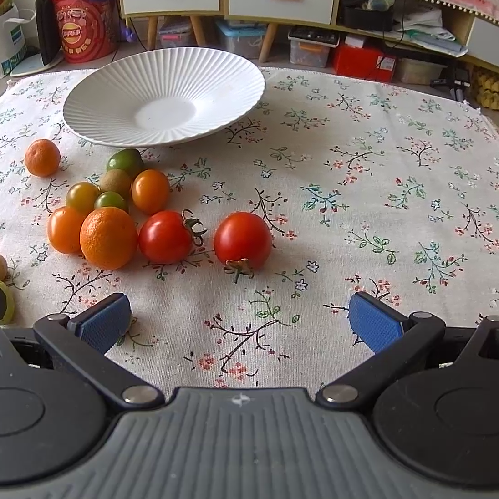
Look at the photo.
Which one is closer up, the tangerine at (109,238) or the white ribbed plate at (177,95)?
the tangerine
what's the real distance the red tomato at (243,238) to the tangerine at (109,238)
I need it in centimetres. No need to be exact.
about 9cm
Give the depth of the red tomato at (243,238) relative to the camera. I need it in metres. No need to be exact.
about 0.21m
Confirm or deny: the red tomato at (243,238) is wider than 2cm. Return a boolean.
true
